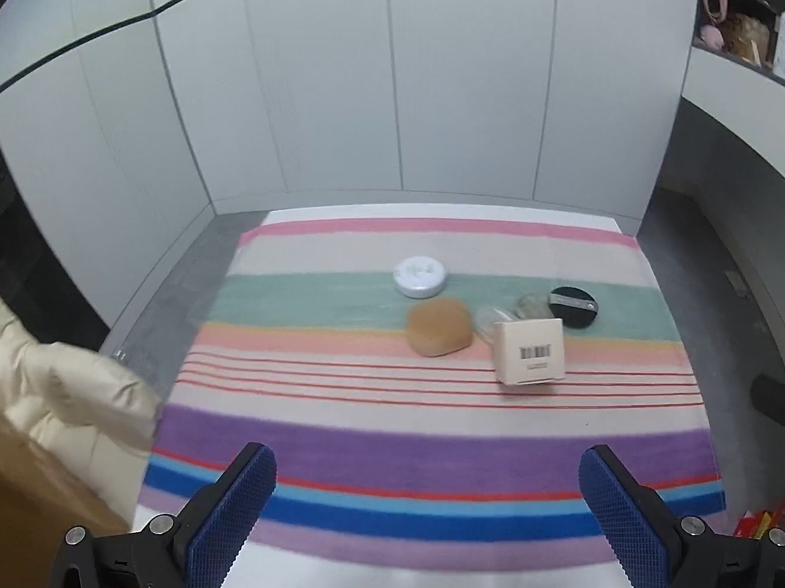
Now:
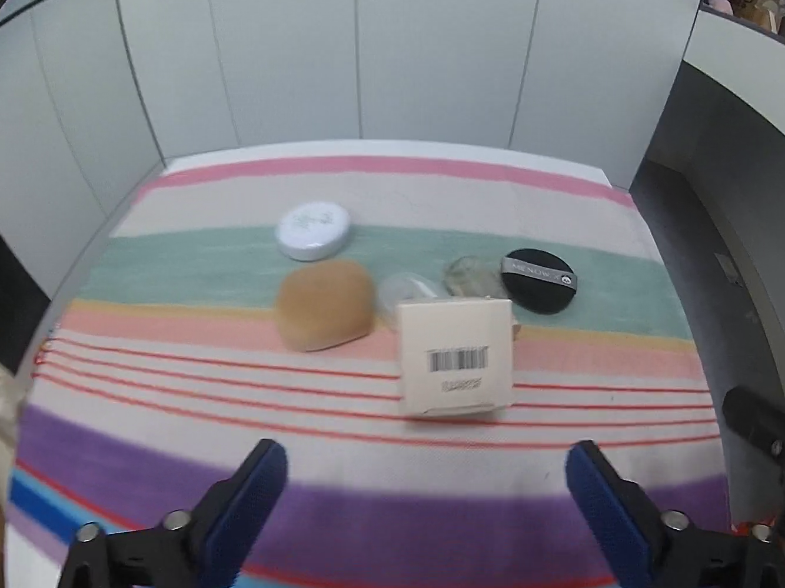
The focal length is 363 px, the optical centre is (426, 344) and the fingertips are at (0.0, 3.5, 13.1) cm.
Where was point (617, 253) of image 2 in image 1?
[626, 285]
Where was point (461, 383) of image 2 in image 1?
[537, 365]
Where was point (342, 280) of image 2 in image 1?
[452, 311]
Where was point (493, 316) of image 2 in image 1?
[552, 327]
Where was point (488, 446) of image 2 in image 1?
[551, 407]
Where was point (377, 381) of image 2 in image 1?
[481, 373]
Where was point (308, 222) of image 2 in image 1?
[416, 271]
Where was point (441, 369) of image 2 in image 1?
[526, 358]
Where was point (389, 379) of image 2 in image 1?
[488, 371]
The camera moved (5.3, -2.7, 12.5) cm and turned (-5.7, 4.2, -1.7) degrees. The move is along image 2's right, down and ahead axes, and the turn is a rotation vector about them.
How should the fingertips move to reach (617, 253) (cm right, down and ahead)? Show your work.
In image 1: (626, 285)
Lens distortion: too large to triangulate
Depth by eye ≈ 27.9 cm
Right of the camera ≈ 16.8 cm
Down from the camera ≈ -7.9 cm
Offset = (right, down, depth) - fingertips = (16.8, -7.9, 27.9) - (0.0, 3.5, 13.1) = (16.8, -11.4, 14.8) cm
Between the fingers? no
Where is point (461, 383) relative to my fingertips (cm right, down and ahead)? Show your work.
In image 1: (537, 365)
Lens distortion: small
With the camera's turn undone = (537, 365) rotated by (5.7, -4.2, 1.7) degrees = (508, 332)
Parallax in y = 332 - 383 = -51 px
Pixels from centre = 332 - 344 = -12 px
Depth = (focal length * move down - pixels from centre * move ahead) / parallax = (363 * (-2.7) - (-12) * 12.5) / (-51) = (-980.1 - (-150)) / (-51) = -830.1 / (-51) = 16.3 cm
Right of the camera = (x - centre x) * depth / focal length = (461 - 426) * 16.3 / 363 = 1.6 cm
Down from the camera = (y - centre y) * depth / focal length = (383 - 344) * 16.3 / 363 = 1.8 cm
Offset = (right, down, depth) - fingertips = (1.6, 1.8, 16.3) - (0.0, 3.5, 13.1) = (1.6, -1.7, 3.2) cm
Between the fingers? no
